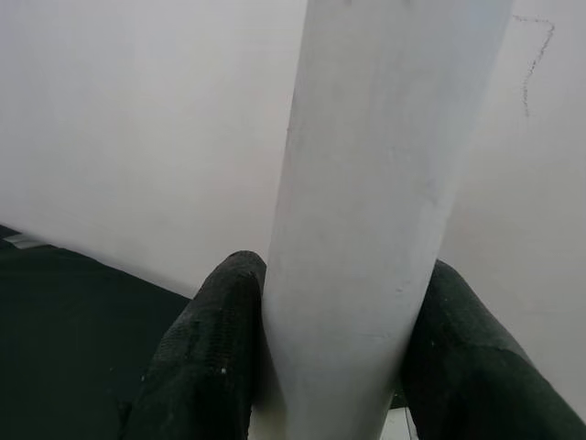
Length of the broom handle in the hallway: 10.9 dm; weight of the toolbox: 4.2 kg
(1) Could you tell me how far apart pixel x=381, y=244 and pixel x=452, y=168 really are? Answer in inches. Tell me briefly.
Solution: Pixel x=381, y=244 and pixel x=452, y=168 are 0.7 in apart.
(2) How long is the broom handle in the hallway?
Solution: The broom handle in the hallway is 10.9 dm long.
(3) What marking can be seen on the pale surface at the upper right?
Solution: A thin, dark, bent line
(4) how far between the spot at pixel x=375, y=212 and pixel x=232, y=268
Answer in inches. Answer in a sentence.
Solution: As the crow flies, the spot at pixel x=375, y=212 to pixel x=232, y=268 is 1.4 in.
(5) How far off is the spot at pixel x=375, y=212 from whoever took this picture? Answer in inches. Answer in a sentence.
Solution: The spot at pixel x=375, y=212 appears at a camera distance of 2.4 in.
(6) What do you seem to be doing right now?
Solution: I seem to be gripping a smooth, rounded object between my two fingers.
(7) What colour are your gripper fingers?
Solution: My gripper fingers are black.
